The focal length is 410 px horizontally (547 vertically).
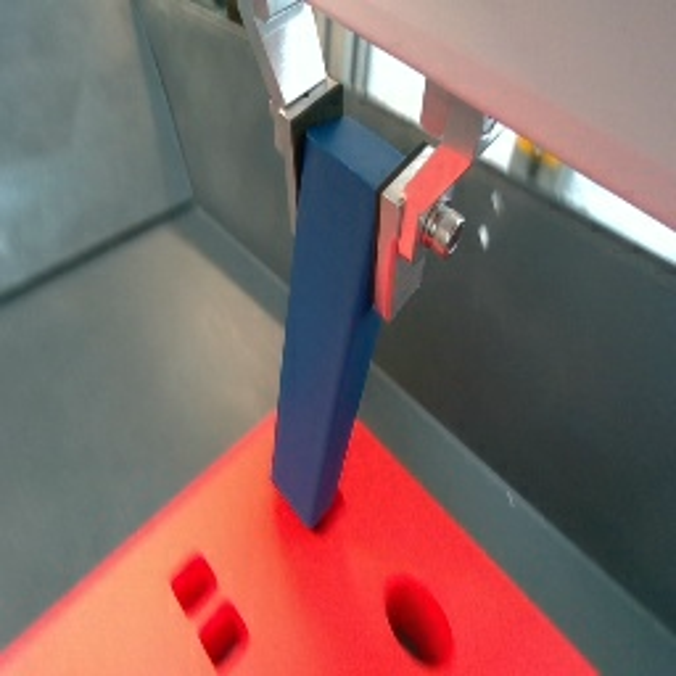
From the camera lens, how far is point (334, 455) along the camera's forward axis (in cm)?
19.5

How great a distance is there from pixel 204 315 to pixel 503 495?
275 mm

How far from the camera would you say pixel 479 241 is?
28.7cm

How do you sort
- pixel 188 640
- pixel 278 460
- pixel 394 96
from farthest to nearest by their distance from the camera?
1. pixel 394 96
2. pixel 278 460
3. pixel 188 640

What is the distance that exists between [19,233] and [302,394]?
352mm

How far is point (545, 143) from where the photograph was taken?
0.067 metres

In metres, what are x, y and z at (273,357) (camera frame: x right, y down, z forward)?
(-0.049, 0.013, 0.358)

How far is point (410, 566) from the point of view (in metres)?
0.216

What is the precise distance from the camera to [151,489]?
280 mm

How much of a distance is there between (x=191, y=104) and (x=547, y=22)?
45.5 centimetres

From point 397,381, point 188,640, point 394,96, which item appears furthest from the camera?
point 394,96

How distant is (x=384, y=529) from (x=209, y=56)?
1.240 ft

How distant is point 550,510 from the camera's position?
0.289 metres

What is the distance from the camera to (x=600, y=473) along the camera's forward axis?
265 mm

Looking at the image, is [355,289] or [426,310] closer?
[355,289]

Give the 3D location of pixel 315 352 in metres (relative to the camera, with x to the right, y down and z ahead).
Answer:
(-0.006, 0.004, 0.164)

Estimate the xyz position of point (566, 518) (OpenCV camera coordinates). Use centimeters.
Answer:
(16.4, 9.4, 28.4)

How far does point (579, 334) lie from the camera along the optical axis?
25.8 centimetres

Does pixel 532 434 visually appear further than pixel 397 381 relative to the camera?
No

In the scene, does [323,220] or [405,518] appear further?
[405,518]

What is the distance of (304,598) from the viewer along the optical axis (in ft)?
0.663

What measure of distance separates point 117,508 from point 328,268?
0.216m

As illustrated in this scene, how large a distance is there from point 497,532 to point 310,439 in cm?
17.0
